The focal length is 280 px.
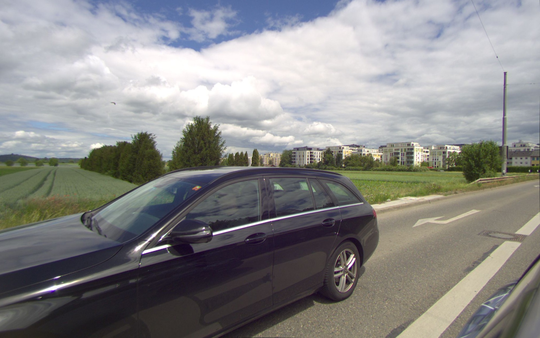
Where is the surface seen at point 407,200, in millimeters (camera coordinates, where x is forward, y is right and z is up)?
(10814, 5482, -1290)

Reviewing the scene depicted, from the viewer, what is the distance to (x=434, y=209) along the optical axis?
9385mm

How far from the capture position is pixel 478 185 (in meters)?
17.5

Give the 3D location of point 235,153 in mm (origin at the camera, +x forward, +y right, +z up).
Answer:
(31501, -3483, 1378)

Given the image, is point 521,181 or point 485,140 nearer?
point 485,140

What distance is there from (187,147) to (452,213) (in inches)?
549

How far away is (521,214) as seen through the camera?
8.69 meters

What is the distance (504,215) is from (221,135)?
13.8 meters

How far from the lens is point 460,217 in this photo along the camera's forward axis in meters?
8.15

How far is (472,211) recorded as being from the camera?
30.4 ft

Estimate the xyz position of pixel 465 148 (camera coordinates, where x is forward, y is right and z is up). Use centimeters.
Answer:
(2359, 1683, 143)

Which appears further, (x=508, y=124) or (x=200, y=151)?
(x=508, y=124)

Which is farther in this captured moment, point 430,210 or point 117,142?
point 117,142

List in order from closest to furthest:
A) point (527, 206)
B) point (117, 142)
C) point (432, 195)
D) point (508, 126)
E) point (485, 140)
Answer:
point (527, 206)
point (432, 195)
point (485, 140)
point (508, 126)
point (117, 142)

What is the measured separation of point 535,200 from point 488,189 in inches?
222

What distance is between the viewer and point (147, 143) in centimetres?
2975

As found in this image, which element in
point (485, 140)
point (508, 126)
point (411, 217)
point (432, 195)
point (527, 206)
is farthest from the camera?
point (508, 126)

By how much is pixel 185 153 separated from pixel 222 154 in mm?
2392

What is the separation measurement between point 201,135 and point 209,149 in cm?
115

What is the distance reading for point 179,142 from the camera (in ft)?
69.8

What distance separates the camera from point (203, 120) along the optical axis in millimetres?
18230

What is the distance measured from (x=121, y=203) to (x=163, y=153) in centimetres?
2897

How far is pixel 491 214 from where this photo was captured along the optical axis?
8679 mm
